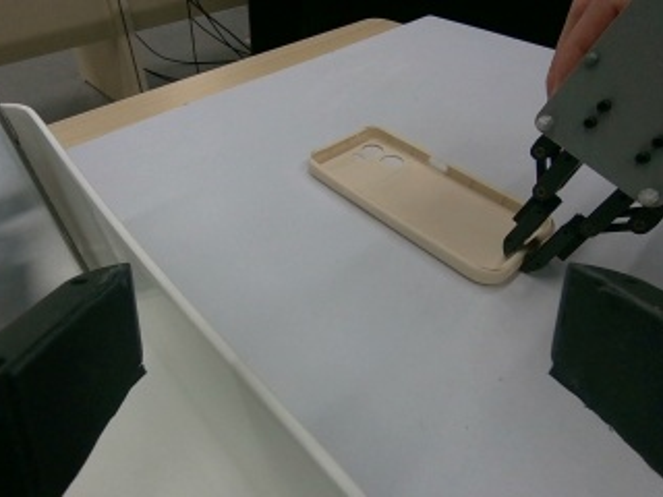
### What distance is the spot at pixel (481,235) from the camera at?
302 mm

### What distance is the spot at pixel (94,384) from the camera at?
75 mm

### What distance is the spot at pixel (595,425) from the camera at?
211 mm

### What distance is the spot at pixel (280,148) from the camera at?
372 mm

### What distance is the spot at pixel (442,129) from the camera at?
404 mm

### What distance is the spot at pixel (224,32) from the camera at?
1781 mm

